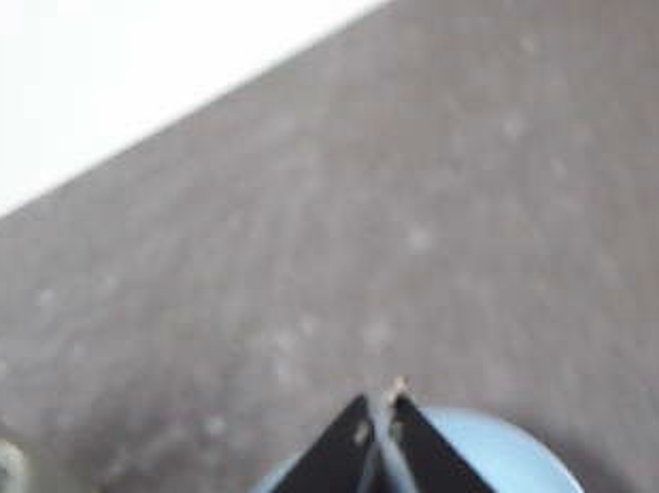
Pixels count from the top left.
**Question:** Let me know the depth of the spot at <160, 443>. [inches]
**Answer:** About 20.6 in.

**Question:** Let me know the depth of the spot at <71, 134>. [inches]
**Answer:** About 35.9 in.

**Question:** Let me know the depth of the spot at <213, 409>. [inches]
**Answer:** About 20.3 in.

**Question:** Let me know the depth of the spot at <52, 15>. [inches]
**Answer:** About 32.8 in.

